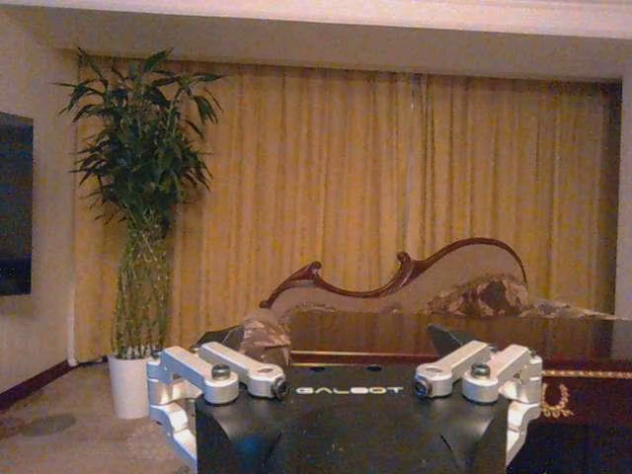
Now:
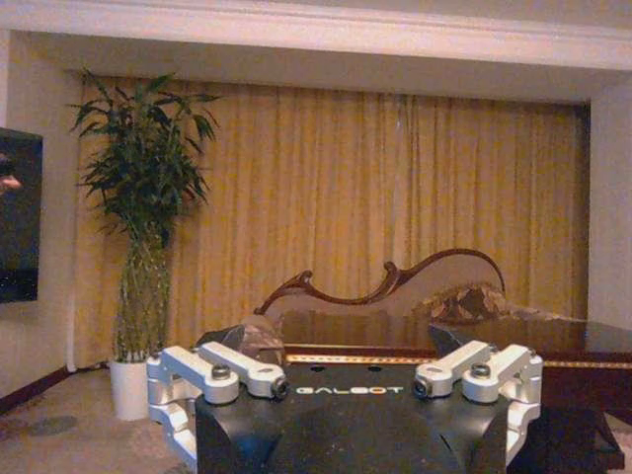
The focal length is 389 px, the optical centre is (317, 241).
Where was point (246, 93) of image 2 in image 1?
[250, 73]
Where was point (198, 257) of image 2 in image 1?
[202, 247]
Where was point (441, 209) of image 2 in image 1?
[457, 196]
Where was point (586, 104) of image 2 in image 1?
[615, 81]
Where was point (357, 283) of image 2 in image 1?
[369, 275]
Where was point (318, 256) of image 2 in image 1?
[327, 245]
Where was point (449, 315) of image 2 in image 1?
[468, 310]
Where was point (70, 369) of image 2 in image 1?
[71, 363]
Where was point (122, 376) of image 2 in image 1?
[122, 373]
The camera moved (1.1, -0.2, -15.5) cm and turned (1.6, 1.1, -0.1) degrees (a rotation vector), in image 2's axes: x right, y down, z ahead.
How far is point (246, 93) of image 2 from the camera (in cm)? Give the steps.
Same point in image 1: (250, 73)
Lens distortion: small
With the camera's turn undone = (250, 73) rotated by (-1.6, -1.1, 0.1) degrees = (243, 85)
Disparity in y = 85 - 93 = -8 px, too small to triangulate
Estimated depth ≈ 311.6 cm
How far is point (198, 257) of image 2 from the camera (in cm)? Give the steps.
Same point in image 1: (202, 247)
Lens distortion: small
With the camera's turn undone = (202, 247) rotated by (-1.6, -1.1, 0.1) degrees = (194, 258)
Disparity in x = 194 - 198 = -4 px, too small to triangulate
Estimated depth ≈ 306.7 cm
